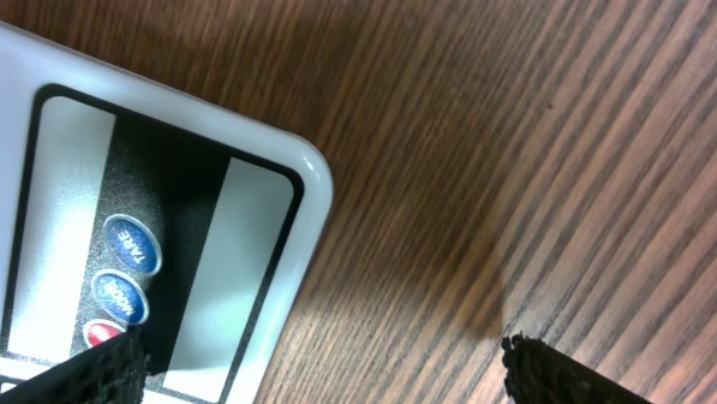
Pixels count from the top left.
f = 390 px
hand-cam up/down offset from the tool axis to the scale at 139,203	Up 3.8 centimetres.
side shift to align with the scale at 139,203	Left 4.1 centimetres.
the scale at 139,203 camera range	8.3 centimetres.
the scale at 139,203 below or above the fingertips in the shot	Above.
